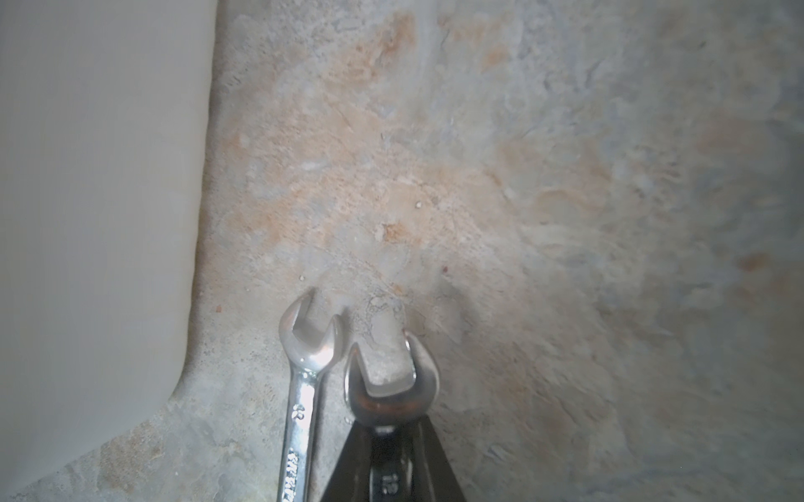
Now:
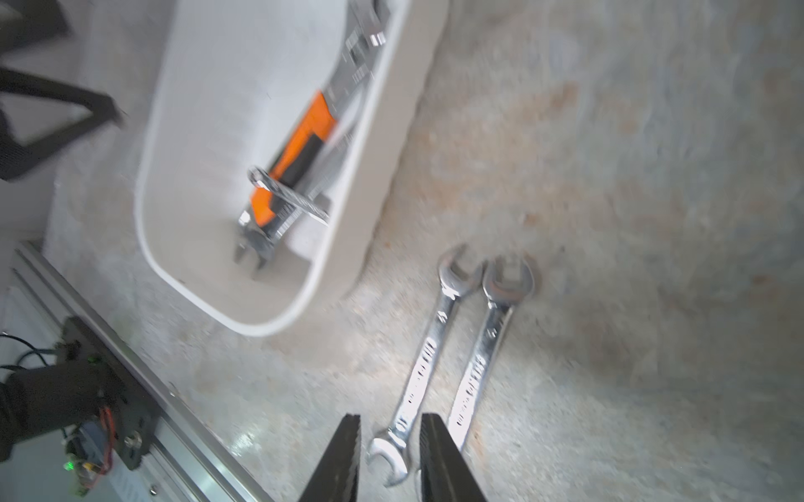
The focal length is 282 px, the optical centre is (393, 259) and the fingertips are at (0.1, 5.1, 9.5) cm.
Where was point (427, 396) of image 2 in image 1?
out of view
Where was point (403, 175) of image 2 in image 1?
[219, 202]
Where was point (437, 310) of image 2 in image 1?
[293, 402]
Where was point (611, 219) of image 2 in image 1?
[503, 208]
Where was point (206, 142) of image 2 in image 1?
out of view
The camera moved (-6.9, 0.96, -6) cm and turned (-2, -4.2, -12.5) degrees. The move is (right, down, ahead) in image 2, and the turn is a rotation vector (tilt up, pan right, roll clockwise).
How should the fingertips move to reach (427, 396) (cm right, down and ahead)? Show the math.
Match in image 1: out of view, so can't triangulate
Depth by eye ≈ 18.2 cm
Right of the camera ≈ 2.2 cm
Down from the camera ≈ 8.3 cm
From the fingertips = (right, down, depth) − fingertips = (2.2, 8.3, 18.2) − (0.1, 5.1, 9.5) = (2.1, 3.2, 8.7) cm
If I closed now, would that point be between the fingertips? no
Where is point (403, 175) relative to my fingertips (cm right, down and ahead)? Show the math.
Match in image 1: (219, 202)
Lens distortion: small
Without the rotation = (219, 202) rotated by (2, 4.2, 12.5) degrees = (261, 161)
Disparity in x = 261 − 403 = -142 px
Pixels from centre = 261 − 393 = -132 px
Depth = (focal length × move right − pixels from centre × move ahead) / disparity = (282 × (-6.9) − (-132) × (-6)) / (-142) = (-1945.8 − 792) / (-142) = -2737.8 / (-142) = 19.3 cm
Right of the camera ≈ 0.7 cm
Down from the camera ≈ -5.3 cm
From the fingertips = (right, down, depth) − fingertips = (0.7, -5.3, 19.3) − (0.1, 5.1, 9.5) = (0.6, -10.4, 9.8) cm
If I closed now, would that point be between the fingertips? no
